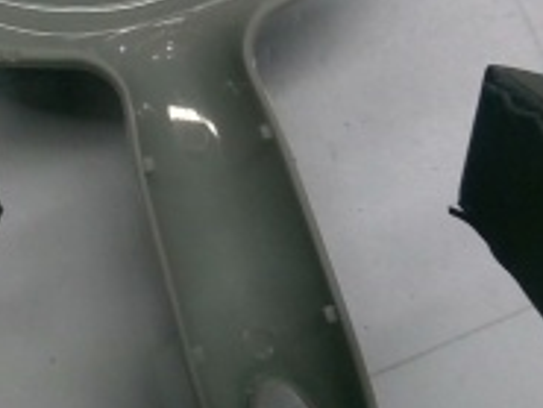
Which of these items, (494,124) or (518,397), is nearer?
(494,124)

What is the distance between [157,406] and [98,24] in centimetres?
8.2

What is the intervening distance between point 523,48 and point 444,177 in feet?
0.128

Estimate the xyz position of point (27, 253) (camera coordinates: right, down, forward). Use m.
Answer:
(-0.054, 0.011, 0.136)

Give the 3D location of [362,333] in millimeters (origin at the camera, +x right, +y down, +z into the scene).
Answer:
(20, 28, 147)

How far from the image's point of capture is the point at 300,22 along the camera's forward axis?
0.154m

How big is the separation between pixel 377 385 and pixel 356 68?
73 millimetres

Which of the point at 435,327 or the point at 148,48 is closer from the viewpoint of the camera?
the point at 148,48

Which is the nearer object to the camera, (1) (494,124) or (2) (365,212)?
(1) (494,124)

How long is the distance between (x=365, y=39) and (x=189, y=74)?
0.061m

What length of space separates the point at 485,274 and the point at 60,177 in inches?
3.92

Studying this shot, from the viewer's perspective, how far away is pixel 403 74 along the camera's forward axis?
0.156 meters

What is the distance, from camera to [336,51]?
15.4 centimetres

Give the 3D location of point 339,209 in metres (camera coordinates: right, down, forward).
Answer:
(0.015, 0.001, 0.149)

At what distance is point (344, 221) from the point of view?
14.9cm

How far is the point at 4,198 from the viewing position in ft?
0.447

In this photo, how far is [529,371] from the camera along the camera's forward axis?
15.3 centimetres

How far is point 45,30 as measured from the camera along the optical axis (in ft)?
0.411

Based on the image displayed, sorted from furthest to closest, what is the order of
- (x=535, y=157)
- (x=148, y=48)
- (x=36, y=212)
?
(x=36, y=212) → (x=148, y=48) → (x=535, y=157)

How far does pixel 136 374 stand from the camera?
0.137 meters

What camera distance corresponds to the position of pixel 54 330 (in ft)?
0.444

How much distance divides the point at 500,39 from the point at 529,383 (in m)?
0.081

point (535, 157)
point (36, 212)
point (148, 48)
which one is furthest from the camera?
point (36, 212)
